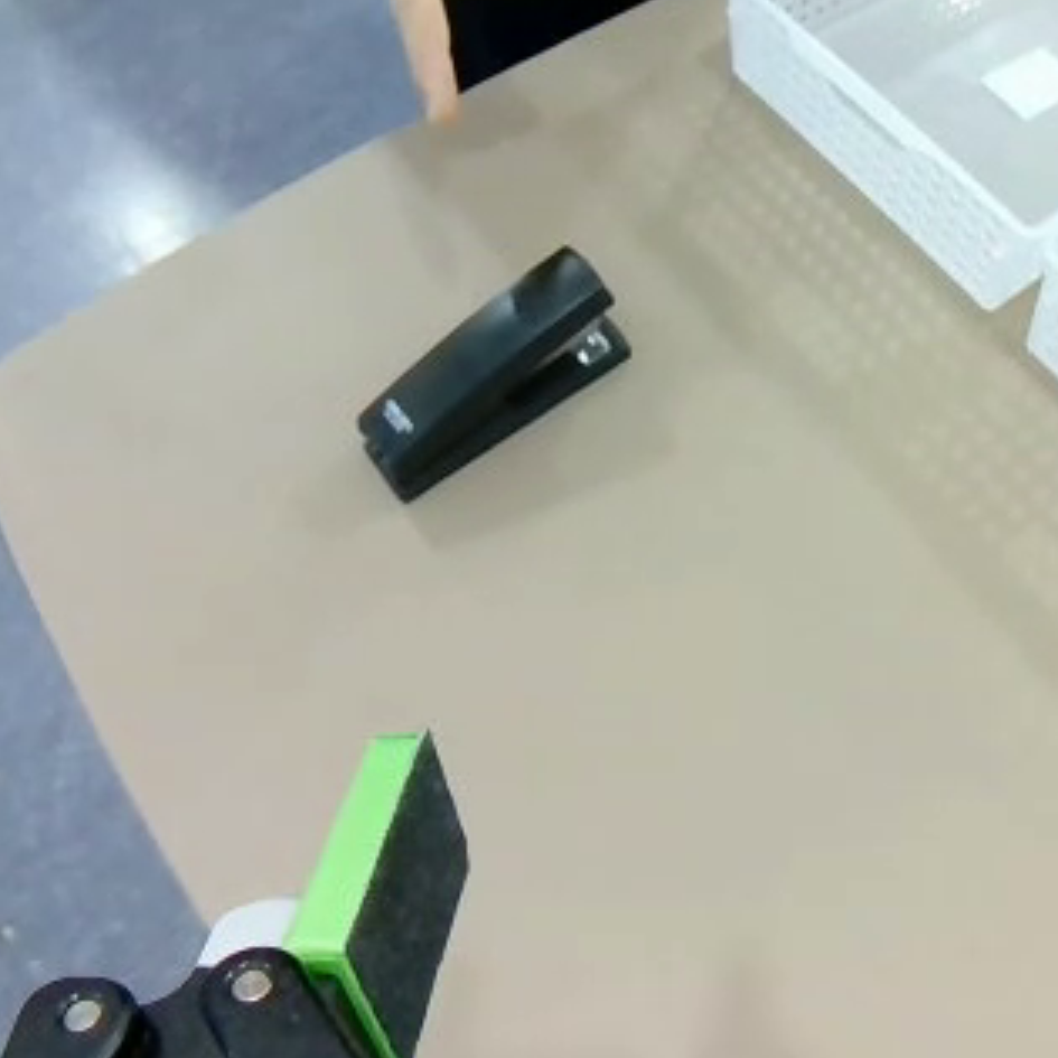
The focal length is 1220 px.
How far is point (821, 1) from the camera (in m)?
0.628
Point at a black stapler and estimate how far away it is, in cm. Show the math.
Pixel: (539, 344)
Opposite edges: (371, 452), (608, 294)
Apparent size = √((608 − 371)² + (452 − 294)²) = 285 px
Real size ≈ 11.4 cm
Distance from the camera = focal length × real size / apparent size = 1220 × 11.4 / 285 = 48.8 cm
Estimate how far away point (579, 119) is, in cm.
60.6
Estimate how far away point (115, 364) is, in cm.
52.2
